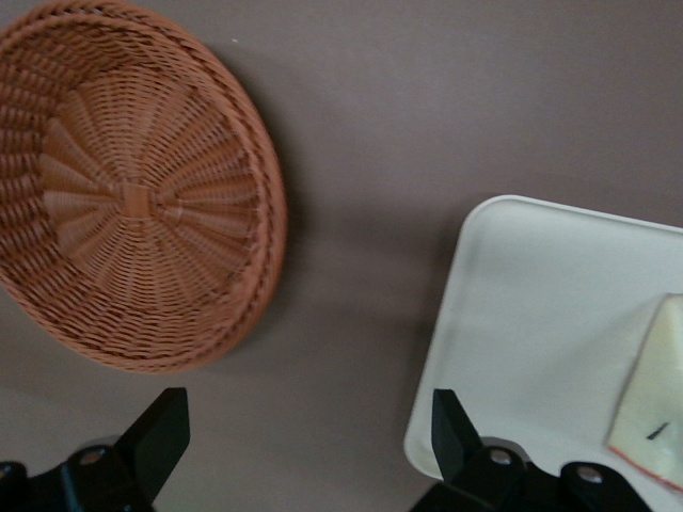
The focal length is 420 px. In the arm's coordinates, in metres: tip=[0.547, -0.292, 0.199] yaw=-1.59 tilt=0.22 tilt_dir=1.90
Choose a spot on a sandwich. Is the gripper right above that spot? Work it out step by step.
Sandwich: at (652, 400)
Spot straight below the gripper: (376, 268)
Error right in the picture ≈ 0.224 m
Error up in the picture ≈ -0.101 m
Picture right, in the arm's axes = (cos(yaw), sin(yaw)) = (cos(-1.59), sin(-1.59)) = (-0.019, -1.000)
Picture up, in the arm's axes = (-sin(yaw), cos(yaw)) = (1.000, -0.019)
Move = error right · picture right + error up · picture up = 0.224 · (-0.019, -1.000) + (-0.101) · (1.000, -0.019) = (-0.105, -0.222) m
Target = tip + move = (0.547, -0.292) + (-0.105, -0.222) = (0.442, -0.514) m
Length of the move = √((-0.105)² + (-0.222)²) = 0.246 m
Lined up (within 0.02 m)? 0.246 ≥ 0.02, so no
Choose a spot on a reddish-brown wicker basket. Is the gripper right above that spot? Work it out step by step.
Reddish-brown wicker basket: at (129, 192)
Spot straight below the gripper: (376, 268)
Error right in the picture ≈ -0.216 m
Error up in the picture ≈ 0.065 m
Picture right, in the arm's axes = (cos(yaw), sin(yaw)) = (cos(-1.59), sin(-1.59)) = (-0.019, -1.000)
Picture up, in the arm's axes = (-sin(yaw), cos(yaw)) = (1.000, -0.019)
Move = error right · picture right + error up · picture up = -0.216 · (-0.019, -1.000) + 0.065 · (1.000, -0.019) = (0.069, 0.215) m
Target = tip + move = (0.547, -0.292) + (0.069, 0.215) = (0.616, -0.077) m
Length of the move = √(0.069² + 0.215²) = 0.226 m
Lined up (within 0.02 m)? 0.226 ≥ 0.02, so no
